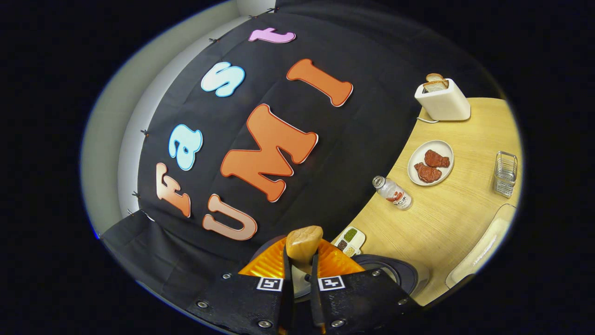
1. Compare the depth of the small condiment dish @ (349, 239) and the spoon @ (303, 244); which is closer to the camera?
spoon
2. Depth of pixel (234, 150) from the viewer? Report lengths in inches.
22.7
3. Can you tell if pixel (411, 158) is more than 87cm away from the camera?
No.
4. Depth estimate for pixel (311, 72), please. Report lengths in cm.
51.2
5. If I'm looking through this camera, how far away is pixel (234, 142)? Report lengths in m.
0.570
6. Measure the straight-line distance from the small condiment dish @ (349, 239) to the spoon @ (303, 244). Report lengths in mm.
593
